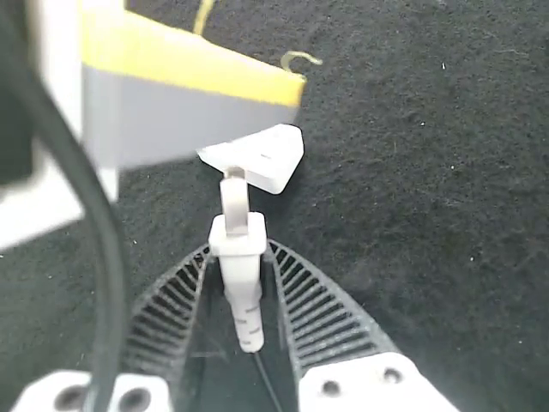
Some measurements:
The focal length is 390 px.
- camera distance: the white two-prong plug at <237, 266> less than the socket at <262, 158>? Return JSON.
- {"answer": true}
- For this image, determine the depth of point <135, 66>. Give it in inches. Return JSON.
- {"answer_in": 2.5}
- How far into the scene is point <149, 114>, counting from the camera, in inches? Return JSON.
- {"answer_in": 2.7}
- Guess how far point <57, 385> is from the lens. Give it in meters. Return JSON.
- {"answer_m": 0.073}
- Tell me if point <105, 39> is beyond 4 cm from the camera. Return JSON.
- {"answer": true}
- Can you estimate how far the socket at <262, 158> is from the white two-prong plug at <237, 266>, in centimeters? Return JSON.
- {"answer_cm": 7.6}
